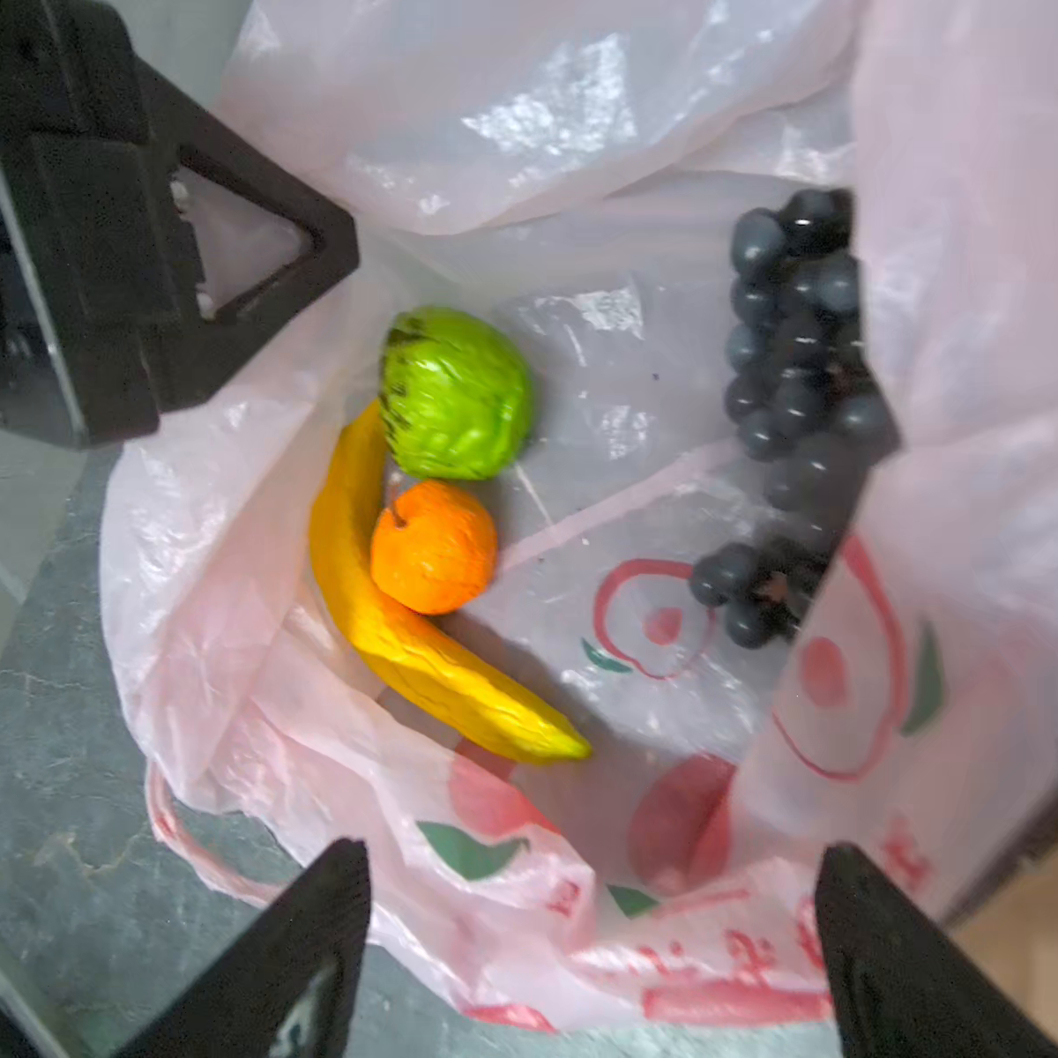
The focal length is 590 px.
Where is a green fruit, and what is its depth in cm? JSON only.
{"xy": [458, 380], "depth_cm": 23.0}
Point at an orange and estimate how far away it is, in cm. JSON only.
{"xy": [434, 534], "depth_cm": 23.1}
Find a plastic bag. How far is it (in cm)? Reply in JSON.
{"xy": [451, 148], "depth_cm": 17.3}
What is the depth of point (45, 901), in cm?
33.4
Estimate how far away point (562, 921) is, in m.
0.153
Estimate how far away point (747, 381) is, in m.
0.218
